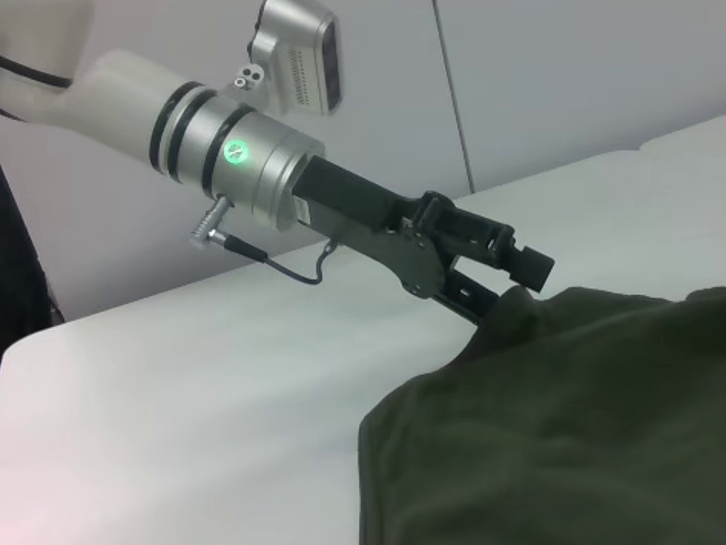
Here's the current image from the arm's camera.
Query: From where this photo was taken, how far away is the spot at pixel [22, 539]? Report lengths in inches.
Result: Approx. 20.6 inches.
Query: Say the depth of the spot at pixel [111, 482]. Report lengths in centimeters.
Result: Approx. 55.4 centimeters.
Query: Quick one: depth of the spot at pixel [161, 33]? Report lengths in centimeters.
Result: Approx. 80.0 centimeters.
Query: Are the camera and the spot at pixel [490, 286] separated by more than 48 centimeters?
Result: Yep.
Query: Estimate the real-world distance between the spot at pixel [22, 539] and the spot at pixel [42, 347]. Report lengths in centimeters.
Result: Approx. 27.7 centimeters.
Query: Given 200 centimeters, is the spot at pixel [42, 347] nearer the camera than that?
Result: Yep.
